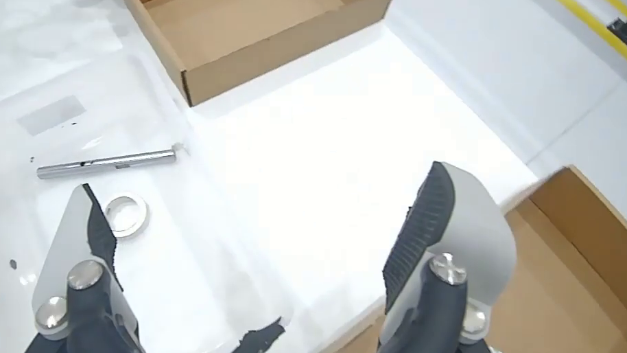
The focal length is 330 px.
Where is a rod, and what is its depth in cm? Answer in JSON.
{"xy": [106, 163], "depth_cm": 37.1}
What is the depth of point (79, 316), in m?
0.073
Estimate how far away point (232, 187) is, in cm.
36.9
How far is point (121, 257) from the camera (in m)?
0.333
